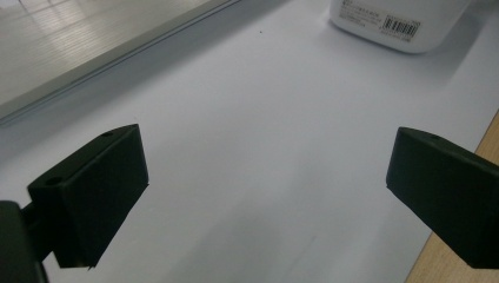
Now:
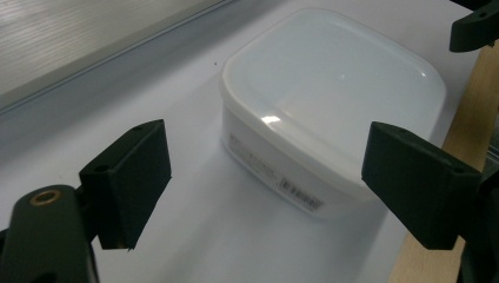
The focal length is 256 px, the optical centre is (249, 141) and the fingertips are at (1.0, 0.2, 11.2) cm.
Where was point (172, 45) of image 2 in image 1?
[222, 20]
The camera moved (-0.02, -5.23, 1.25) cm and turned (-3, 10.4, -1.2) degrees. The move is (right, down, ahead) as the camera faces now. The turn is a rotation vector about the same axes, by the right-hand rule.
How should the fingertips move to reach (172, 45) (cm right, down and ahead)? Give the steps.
Same point in image 1: (222, 20)
Lens distortion: small
With the camera's turn undone = (222, 20) rotated by (3, -10.4, 1.2) degrees = (175, -3)
Disparity in y = -3 − 45 = -48 px
Pixels from centre = -3 − 141 = -144 px
Depth = (focal length × move down − pixels from centre × move ahead) / disparity = (256 × (-5.23) − (-144) × 1.25) / (-48) = (-1338.88 − (-180)) / (-48) = -1158.88 / (-48) = 24.1 cm
Right of the camera = (x − centre x) × depth / focal length = (172 − 249) × 24.1 / 256 = -7.2 cm
Down from the camera = (y − centre y) × depth / focal length = (45 − 141) × 24.1 / 256 = -9.0 cm
From the fingertips = (right, down, depth) − fingertips = (-7.2, -9.0, 24.1) − (1.0, 0.2, 11.2) = (-8.2, -9.2, 12.9) cm
Between the fingers? no
